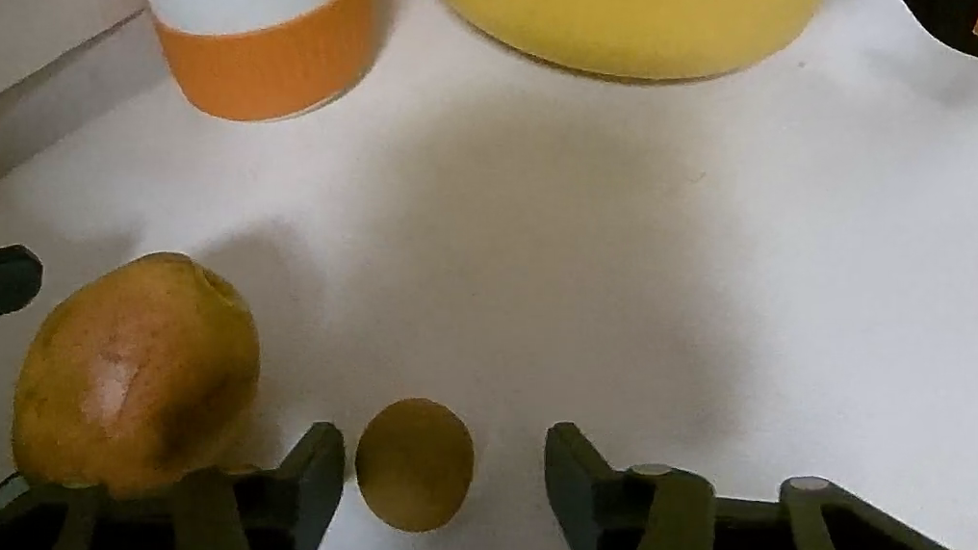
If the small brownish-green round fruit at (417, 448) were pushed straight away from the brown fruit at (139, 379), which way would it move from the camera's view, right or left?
Right.
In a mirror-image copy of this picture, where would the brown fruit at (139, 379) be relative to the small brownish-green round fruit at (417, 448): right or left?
Right.
